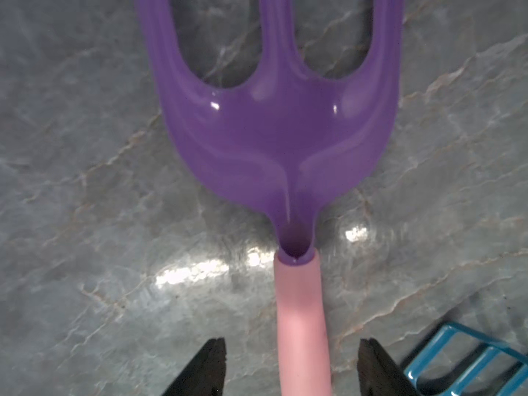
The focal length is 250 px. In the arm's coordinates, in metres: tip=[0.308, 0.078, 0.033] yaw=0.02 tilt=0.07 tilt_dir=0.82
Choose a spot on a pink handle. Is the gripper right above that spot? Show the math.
Pink handle: at (302, 338)
Where the gripper would land: (290, 348)
Error right in the picture ≈ 0.005 m
Error up in the picture ≈ 0.005 m
Picture right, in the arm's axes = (cos(yaw), sin(yaw)) = (cos(0.02), sin(0.02)) = (1.000, 0.020)
Picture up, in the arm's axes = (-sin(yaw), cos(yaw)) = (-0.020, 1.000)
Move = error right × picture right + error up × picture up = 0.005 × (1.000, 0.020) + 0.005 × (-0.020, 1.000) = (0.005, 0.005) m
Goal = tip + move = (0.308, 0.078) + (0.005, 0.005) = (0.313, 0.083) m
Length of the move = √(0.005² + 0.005²) = 0.007 m
Lined up (within 0.02 m)? 0.007 < 0.02, so yes
